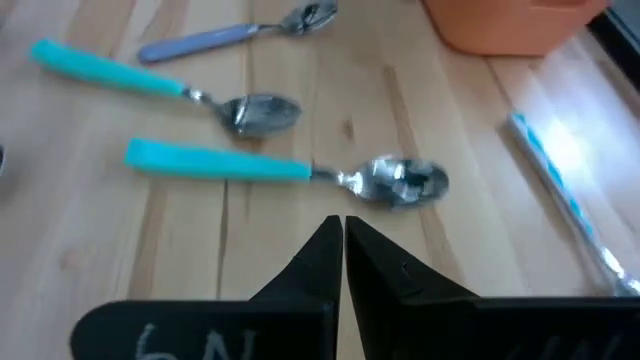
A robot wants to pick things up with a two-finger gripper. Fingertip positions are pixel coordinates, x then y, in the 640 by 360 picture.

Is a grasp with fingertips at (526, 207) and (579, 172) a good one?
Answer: Yes

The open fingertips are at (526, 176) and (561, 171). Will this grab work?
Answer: Yes

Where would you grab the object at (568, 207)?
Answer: [[511, 169], [575, 180]]

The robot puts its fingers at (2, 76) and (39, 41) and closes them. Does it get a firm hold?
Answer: No

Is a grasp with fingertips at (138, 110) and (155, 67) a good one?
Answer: Yes

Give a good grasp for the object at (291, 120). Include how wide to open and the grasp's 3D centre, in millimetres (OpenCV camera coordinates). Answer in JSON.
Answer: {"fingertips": [[151, 107], [171, 76]], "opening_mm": 31, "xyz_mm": [-109, -60, 227]}

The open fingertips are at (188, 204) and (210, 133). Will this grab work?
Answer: Yes

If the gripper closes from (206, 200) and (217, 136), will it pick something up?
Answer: Yes

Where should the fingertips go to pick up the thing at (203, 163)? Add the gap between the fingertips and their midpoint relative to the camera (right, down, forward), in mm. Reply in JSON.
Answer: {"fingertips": [[226, 194], [237, 145]], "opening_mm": 36, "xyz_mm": [-53, -5, 203]}

